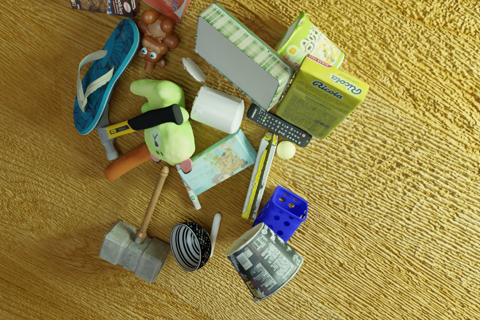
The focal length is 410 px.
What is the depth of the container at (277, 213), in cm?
91.9
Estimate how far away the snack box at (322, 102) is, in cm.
76.6
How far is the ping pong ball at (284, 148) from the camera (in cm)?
87.0
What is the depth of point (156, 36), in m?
0.809
